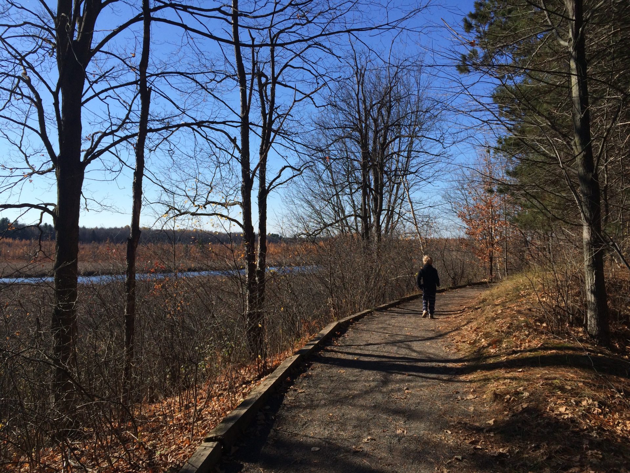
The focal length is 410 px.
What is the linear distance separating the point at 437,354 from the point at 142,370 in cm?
498

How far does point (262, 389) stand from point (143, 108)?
5602 millimetres

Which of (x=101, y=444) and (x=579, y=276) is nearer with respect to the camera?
(x=101, y=444)

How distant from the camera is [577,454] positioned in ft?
11.8

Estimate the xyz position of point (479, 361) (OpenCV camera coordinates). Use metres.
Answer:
(2.61, 1.97, 6.51)

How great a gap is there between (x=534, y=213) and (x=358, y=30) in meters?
8.91

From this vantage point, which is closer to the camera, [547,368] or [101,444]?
[101,444]

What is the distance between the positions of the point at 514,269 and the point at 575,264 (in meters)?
15.4

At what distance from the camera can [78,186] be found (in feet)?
22.2

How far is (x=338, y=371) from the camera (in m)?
6.59

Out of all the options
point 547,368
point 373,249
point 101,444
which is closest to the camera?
point 101,444

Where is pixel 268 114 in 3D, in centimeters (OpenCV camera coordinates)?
(-109, -284, 961)

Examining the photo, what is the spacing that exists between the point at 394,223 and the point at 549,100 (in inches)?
538

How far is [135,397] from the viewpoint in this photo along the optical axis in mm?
5816

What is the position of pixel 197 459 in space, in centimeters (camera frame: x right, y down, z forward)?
(-106, 200, 369)

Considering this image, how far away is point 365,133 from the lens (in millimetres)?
19875

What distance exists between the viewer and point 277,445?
4234mm

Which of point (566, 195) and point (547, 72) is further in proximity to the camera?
point (566, 195)

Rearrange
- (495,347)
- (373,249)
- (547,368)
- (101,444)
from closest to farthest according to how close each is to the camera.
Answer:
(101,444) < (547,368) < (495,347) < (373,249)

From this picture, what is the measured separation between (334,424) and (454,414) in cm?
141

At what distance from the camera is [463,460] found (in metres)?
3.78

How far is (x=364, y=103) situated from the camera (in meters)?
19.8

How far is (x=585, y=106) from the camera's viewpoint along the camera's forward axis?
20.3 feet
